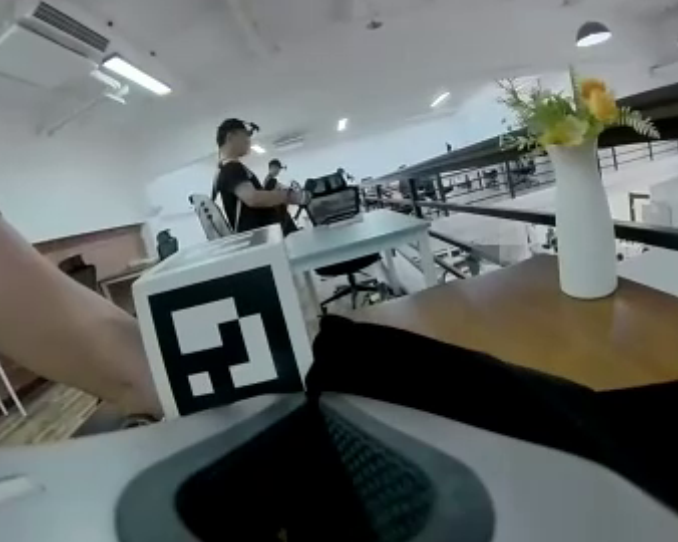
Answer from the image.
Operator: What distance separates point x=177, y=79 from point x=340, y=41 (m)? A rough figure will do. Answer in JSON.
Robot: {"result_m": 2.5}
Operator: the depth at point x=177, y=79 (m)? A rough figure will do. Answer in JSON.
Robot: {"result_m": 3.7}
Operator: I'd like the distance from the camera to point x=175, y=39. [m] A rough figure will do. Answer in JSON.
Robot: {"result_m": 2.9}
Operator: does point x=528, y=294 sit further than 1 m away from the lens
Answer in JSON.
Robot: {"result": false}
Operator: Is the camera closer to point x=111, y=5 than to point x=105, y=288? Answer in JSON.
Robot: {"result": true}
